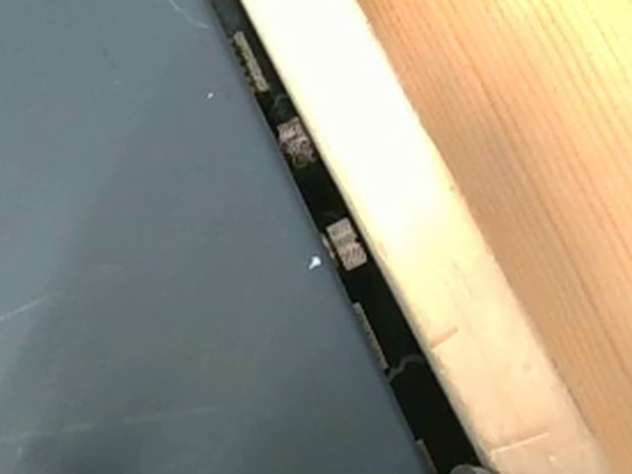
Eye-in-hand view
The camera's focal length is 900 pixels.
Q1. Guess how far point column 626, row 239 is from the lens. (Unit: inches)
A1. Approximately 7.6 in

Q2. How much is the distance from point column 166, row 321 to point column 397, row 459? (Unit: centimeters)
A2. Approximately 4.8 cm

